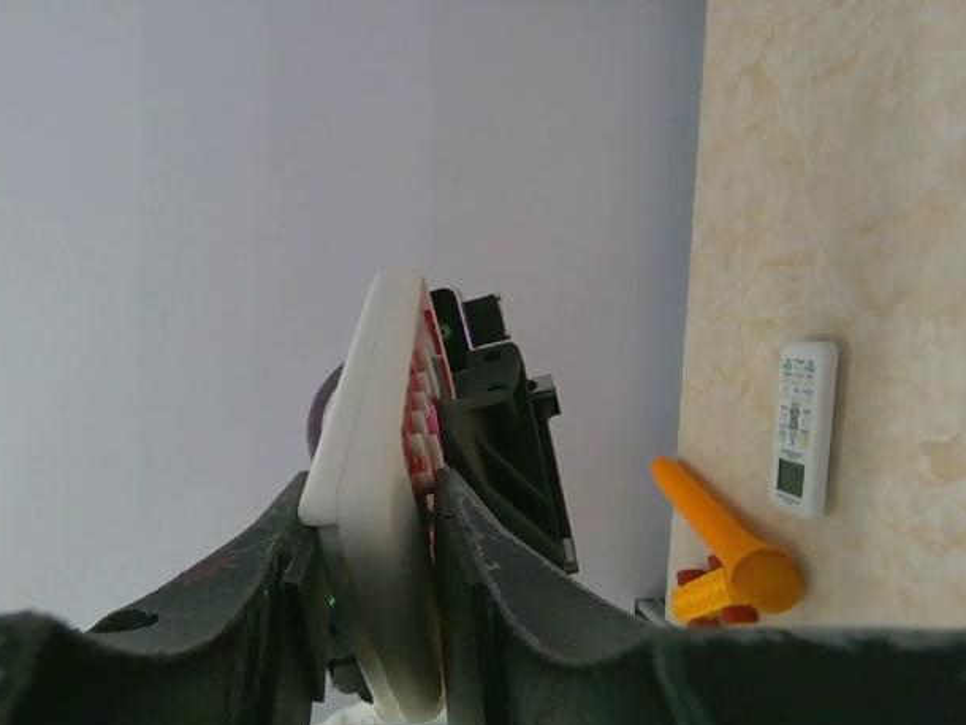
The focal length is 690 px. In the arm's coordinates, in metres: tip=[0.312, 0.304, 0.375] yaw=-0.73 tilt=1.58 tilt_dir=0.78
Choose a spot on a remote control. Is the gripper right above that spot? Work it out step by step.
Remote control: pixel (377, 442)
Spot straight below the gripper: right of the picture
Gap right in the picture ≈ 0.022 m, after correcting for the viewing angle (in raw pixels, the point is left of the landing spot)
Gap up in the picture ≈ -0.008 m
Picture right, in the arm's axes = (cos(yaw), sin(yaw)) = (cos(-0.73), sin(-0.73)) = (0.745, -0.667)
Picture up, in the arm's axes = (-sin(yaw), cos(yaw)) = (0.667, 0.745)
Move = gap right * picture right + gap up * picture up = 0.022 * (0.745, -0.667) + (-0.008) * (0.667, 0.745) = (0.011, -0.021) m
Target = tip + move = (0.312, 0.304) + (0.011, -0.021) = (0.323, 0.283) m
Length of the move = sqrt(0.011^2 + (-0.021)^2) = 0.024 m
Lined up (within 0.02 m)? 0.024 >= 0.02, so no
